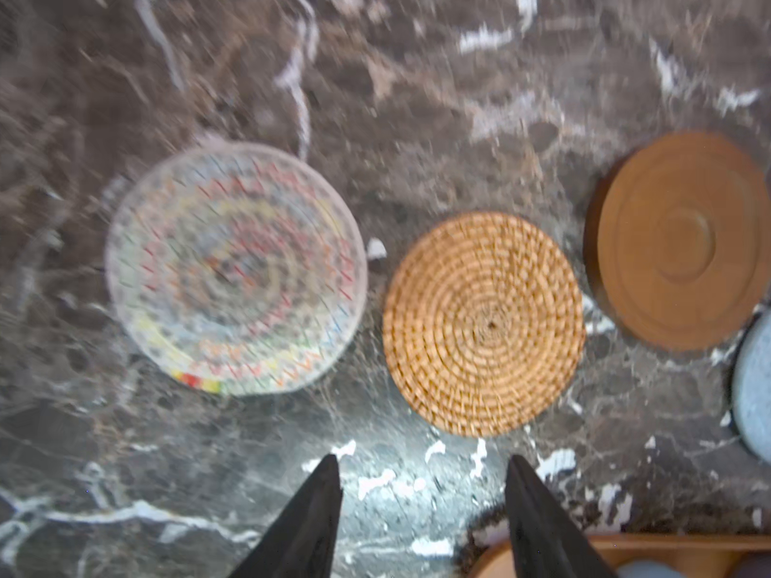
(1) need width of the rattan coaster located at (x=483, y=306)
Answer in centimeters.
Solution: 10.5
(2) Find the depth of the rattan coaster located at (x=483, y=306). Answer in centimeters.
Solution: 16.3
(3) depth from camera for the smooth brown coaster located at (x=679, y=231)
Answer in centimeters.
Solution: 17.4
